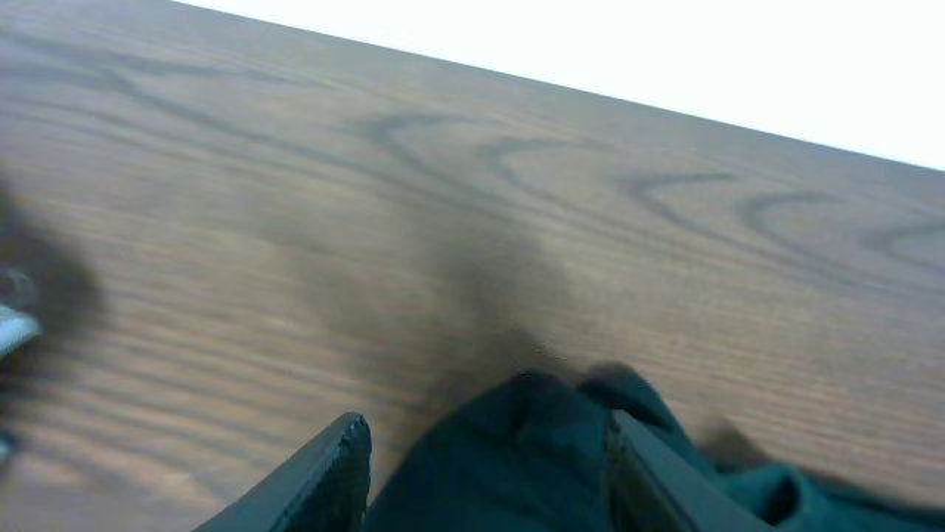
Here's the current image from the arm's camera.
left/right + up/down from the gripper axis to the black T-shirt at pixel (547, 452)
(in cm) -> It's 3.7 cm right and 12.0 cm down.
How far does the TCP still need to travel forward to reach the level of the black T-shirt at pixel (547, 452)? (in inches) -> It's 4.2 in.
